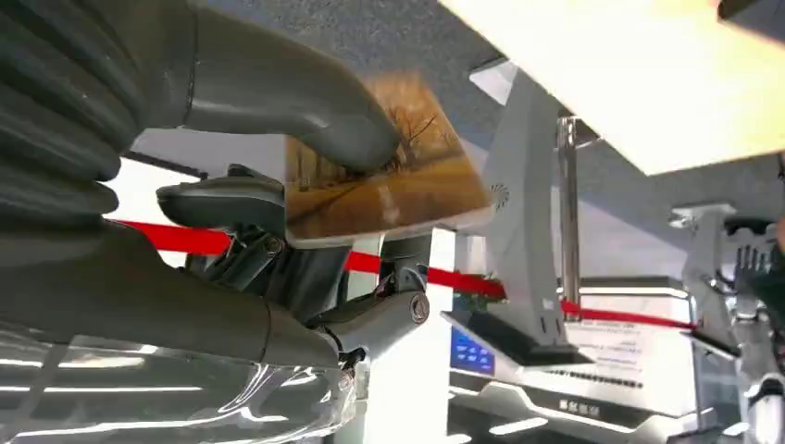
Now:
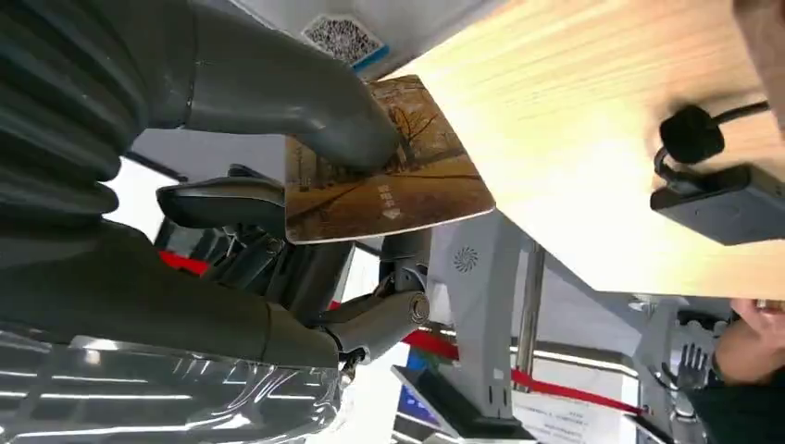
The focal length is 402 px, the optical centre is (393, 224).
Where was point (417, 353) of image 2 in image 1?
[461, 297]
